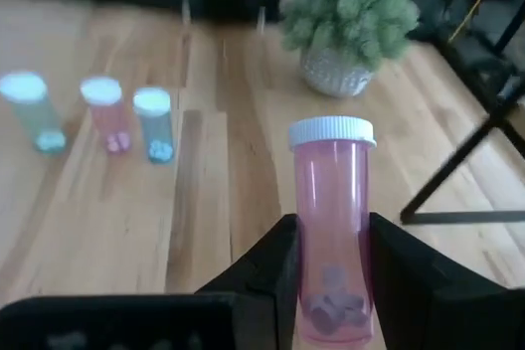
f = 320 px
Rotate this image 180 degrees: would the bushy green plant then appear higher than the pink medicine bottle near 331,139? no
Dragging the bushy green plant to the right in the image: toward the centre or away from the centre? away from the centre
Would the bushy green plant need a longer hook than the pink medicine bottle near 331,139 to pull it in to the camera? yes
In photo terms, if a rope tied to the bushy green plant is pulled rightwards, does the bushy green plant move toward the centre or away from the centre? away from the centre
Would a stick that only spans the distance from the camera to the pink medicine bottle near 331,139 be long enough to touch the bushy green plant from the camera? no
